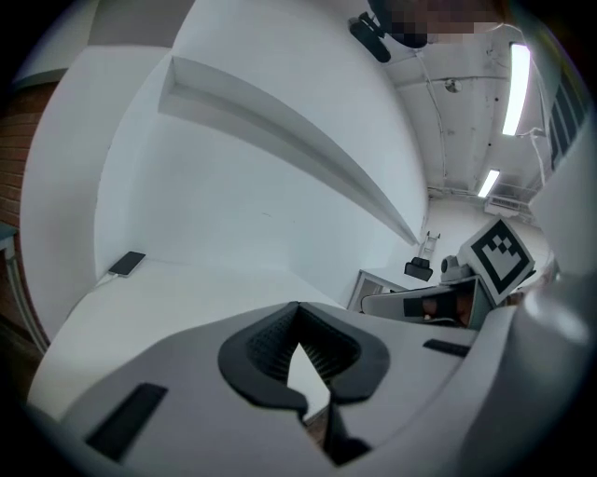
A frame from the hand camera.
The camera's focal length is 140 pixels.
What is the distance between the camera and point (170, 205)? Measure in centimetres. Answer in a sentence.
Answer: From where the picture was taken, point (170, 205) is about 41.1 centimetres away.
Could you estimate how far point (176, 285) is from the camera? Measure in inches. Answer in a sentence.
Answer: The distance between the lens and point (176, 285) is 13.5 inches.
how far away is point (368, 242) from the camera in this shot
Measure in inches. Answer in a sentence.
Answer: Point (368, 242) sits 54.9 inches from the camera.
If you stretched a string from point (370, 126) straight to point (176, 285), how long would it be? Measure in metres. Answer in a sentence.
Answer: The distance from point (370, 126) to point (176, 285) is 1.378 metres.
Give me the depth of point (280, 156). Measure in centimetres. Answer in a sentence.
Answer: From where the picture was taken, point (280, 156) is about 63.1 centimetres away.
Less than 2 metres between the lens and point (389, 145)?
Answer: yes
